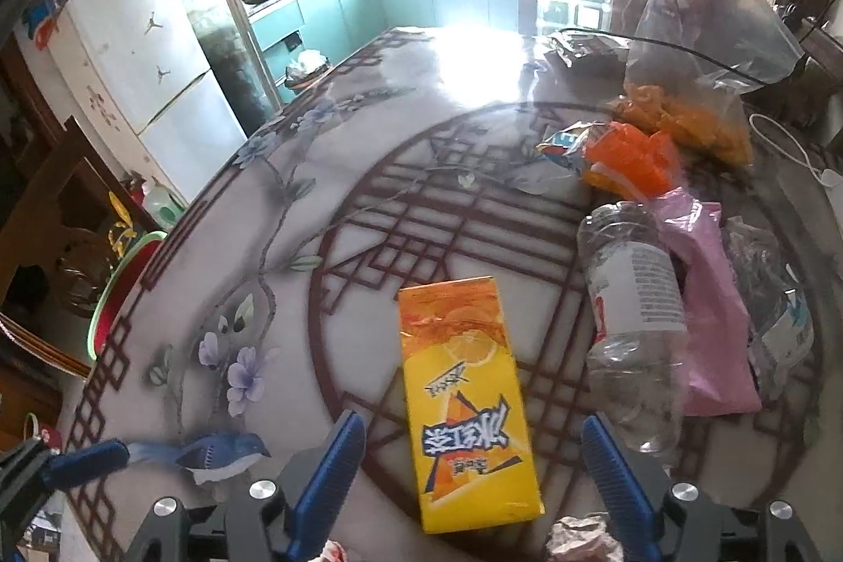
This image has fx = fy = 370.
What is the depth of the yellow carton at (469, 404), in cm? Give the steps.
Physical size ~ 5.8 cm
Endpoints: (405, 414), (522, 396)
Apparent size = sqrt((522 - 405)**2 + (414 - 396)**2) = 118 px
Depth = focal length * physical size / apparent size = 370 * 5.8 / 118 = 18.2 cm
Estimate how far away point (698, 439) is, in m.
0.192
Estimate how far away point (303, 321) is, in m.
0.246
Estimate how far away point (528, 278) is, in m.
0.249
